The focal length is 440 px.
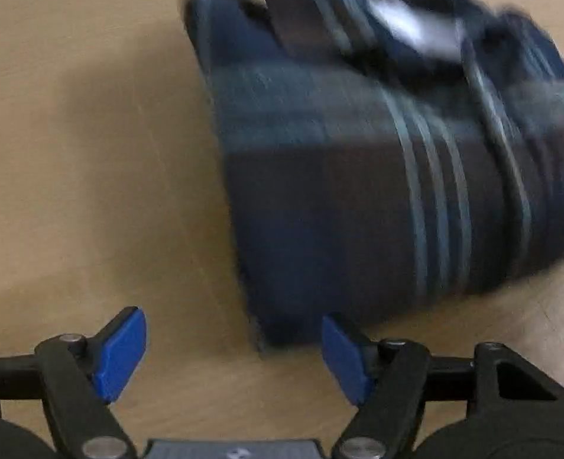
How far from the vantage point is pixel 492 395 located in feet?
0.242

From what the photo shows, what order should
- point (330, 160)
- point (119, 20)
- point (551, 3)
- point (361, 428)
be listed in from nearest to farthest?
point (361, 428) < point (330, 160) < point (119, 20) < point (551, 3)

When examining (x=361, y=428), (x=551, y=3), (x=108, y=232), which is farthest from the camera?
(x=551, y=3)

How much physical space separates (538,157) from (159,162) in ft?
0.783

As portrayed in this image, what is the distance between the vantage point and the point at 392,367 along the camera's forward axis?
0.088 metres

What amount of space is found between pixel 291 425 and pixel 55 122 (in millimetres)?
269

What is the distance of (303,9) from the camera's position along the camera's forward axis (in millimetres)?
230

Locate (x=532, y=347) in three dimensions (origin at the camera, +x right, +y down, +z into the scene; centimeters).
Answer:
(18.0, 8.6, 27.0)

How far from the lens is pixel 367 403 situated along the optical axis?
2.92 inches

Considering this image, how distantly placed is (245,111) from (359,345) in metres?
0.128

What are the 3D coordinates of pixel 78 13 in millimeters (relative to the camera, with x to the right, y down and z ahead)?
(-196, -210, 360)

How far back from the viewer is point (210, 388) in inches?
9.09

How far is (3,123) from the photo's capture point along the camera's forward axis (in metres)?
0.289

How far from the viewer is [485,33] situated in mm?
238

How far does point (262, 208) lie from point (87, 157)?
0.168 metres

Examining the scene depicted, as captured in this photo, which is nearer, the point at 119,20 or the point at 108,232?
the point at 108,232

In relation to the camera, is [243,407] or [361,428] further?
[243,407]

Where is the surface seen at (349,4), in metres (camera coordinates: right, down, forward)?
(0.041, -0.126, 0.225)

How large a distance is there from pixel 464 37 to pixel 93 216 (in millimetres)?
260

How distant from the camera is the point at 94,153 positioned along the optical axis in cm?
28.9

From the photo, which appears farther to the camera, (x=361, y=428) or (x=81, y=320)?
(x=81, y=320)

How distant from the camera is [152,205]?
277 millimetres

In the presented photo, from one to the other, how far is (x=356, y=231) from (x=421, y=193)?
0.035 metres
